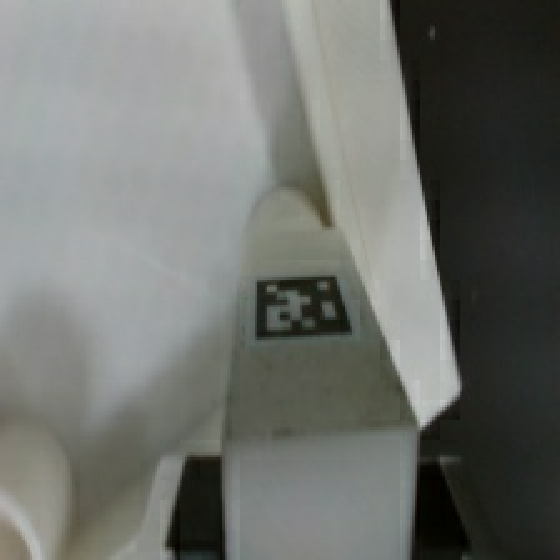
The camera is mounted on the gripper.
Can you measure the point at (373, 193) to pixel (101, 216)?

~3.8 in

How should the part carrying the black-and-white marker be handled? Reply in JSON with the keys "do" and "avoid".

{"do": "hold it by its plain sides and keep the marker clean", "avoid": "covering, scratching or peeling the marker"}

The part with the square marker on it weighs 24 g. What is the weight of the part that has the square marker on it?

24 g

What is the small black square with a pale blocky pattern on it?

It is a printed visual marker, like the fiducial tags that cameras use for tracking.

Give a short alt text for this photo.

Blurry close-up of a gripper with a square marker

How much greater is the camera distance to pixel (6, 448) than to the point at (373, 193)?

Roughly 1.0 in farther from the camera.

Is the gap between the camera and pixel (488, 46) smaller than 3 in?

No.

